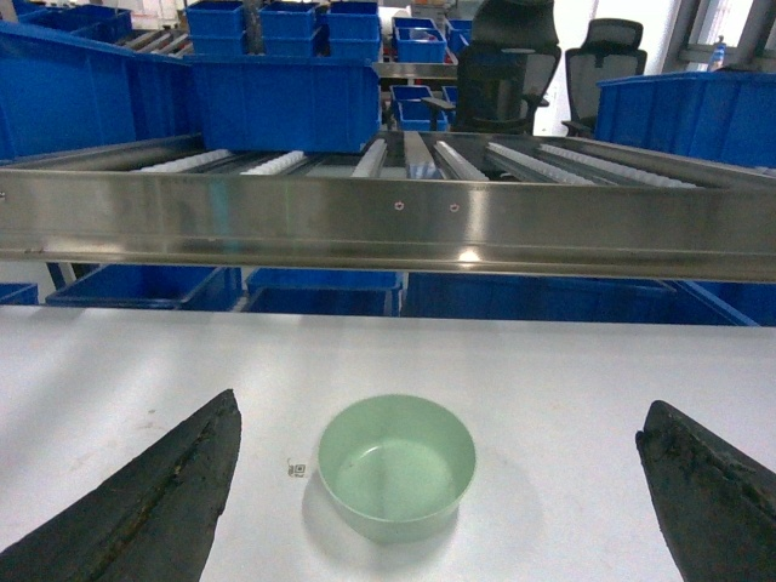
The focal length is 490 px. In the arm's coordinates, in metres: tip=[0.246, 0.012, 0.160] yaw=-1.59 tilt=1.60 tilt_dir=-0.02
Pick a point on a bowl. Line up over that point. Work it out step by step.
Bowl: pixel (395, 466)
Where the gripper would land: below the picture
Gap right in the picture ~ -0.011 m
Gap up in the picture ~ 0.209 m
Picture right, in the arm's axes = (cos(yaw), sin(yaw)) = (cos(-1.59), sin(-1.59)) = (-0.019, -1.000)
Picture up, in the arm's axes = (-sin(yaw), cos(yaw)) = (1.000, -0.019)
Move = gap right * picture right + gap up * picture up = -0.011 * (-0.019, -1.000) + 0.209 * (1.000, -0.019) = (0.209, 0.007) m
Target = tip + move = (0.246, 0.012) + (0.209, 0.007) = (0.455, 0.019) m
Distance to move = sqrt(0.209**2 + 0.007**2) = 0.209 m
Lined up already (within 0.02 m)? 0.209 >= 0.02, so no
